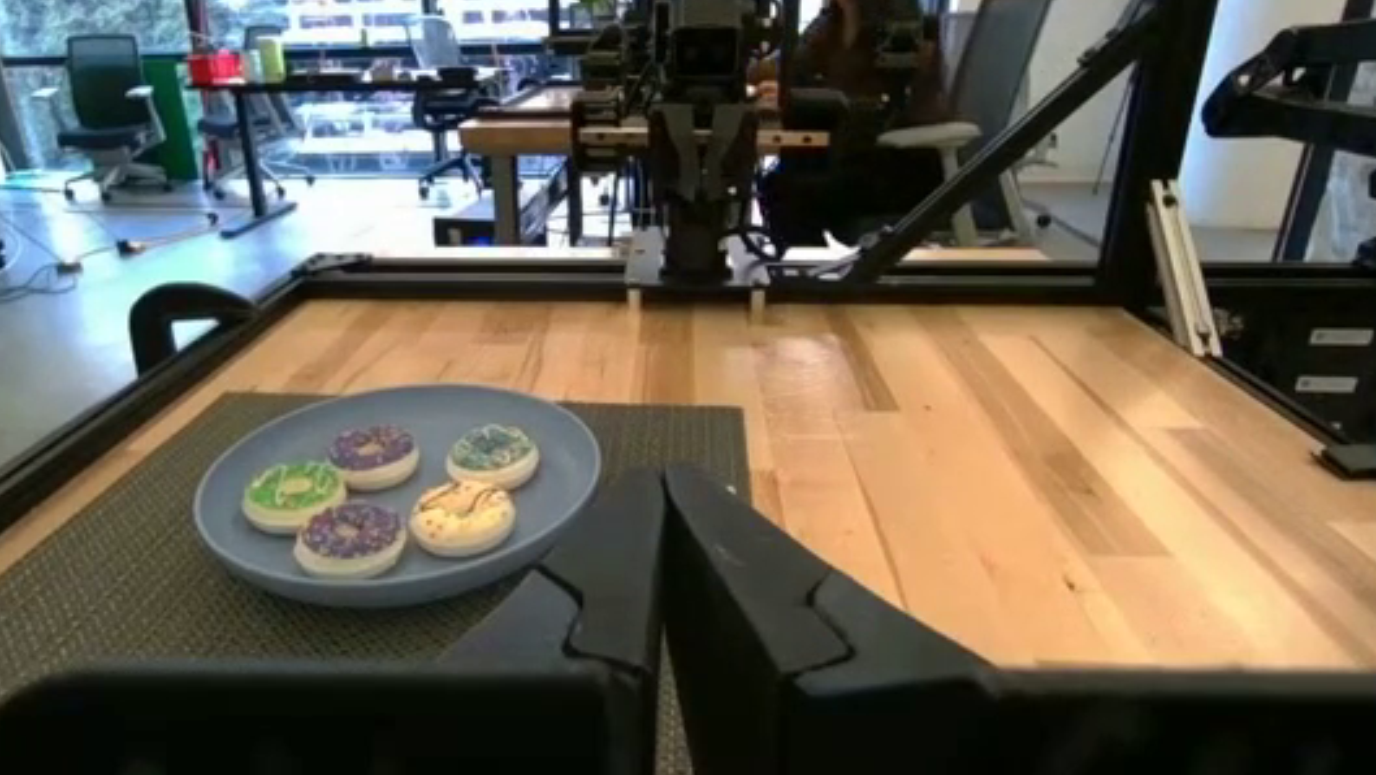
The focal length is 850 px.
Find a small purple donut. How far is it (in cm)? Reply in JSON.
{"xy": [370, 446], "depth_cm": 46.4}
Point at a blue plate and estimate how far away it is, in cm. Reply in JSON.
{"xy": [435, 412], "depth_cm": 50.9}
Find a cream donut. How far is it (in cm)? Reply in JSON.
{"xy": [492, 453], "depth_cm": 45.4}
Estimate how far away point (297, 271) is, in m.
0.792
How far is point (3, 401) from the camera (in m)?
2.526
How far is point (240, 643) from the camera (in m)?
0.343
